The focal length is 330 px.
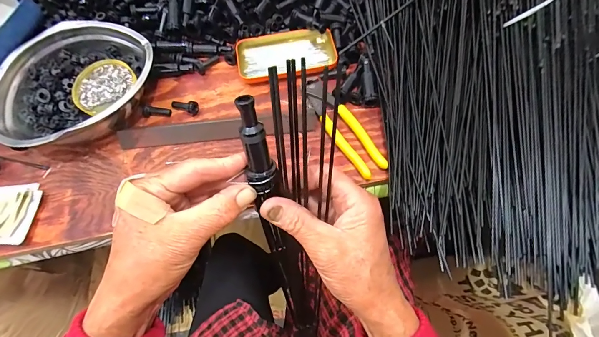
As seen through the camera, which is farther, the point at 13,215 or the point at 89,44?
the point at 89,44

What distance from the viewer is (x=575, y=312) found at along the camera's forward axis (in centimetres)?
34.1

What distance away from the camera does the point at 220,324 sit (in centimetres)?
50.7

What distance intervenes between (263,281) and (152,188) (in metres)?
0.40

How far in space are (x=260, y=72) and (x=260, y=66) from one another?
11mm

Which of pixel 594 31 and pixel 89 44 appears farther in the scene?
pixel 89 44

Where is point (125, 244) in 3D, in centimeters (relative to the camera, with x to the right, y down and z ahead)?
(-11.8, 5.2, 22.5)

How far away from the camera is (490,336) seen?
2.156 feet

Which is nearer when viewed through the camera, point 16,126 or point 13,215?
point 13,215

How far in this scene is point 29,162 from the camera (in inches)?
18.17

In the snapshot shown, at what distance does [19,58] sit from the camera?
1.543 feet

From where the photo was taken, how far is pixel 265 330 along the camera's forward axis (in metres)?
0.51

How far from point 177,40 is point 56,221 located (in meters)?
0.31

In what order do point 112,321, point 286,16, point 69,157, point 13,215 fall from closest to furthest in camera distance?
point 112,321, point 13,215, point 69,157, point 286,16

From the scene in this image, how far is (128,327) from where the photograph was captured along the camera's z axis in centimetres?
23.1

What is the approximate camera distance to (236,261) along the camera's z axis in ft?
1.91

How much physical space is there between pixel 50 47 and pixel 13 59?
0.05 metres

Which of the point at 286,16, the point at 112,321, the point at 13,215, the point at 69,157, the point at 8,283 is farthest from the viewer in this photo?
the point at 8,283

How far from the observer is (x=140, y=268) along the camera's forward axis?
0.715 ft

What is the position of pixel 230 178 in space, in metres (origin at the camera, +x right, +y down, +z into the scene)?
(-0.053, 0.008, 0.252)

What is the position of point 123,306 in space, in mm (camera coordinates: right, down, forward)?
(-118, 92, 222)

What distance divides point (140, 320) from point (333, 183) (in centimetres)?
17.4

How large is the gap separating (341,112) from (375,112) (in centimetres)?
4.9
